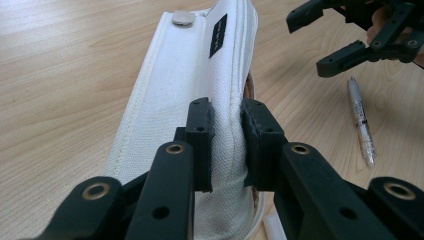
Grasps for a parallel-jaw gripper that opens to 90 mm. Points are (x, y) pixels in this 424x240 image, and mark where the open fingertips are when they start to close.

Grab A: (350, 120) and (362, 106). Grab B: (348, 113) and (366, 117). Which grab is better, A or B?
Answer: B

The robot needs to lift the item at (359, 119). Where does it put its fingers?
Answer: [[347, 111], [368, 119]]

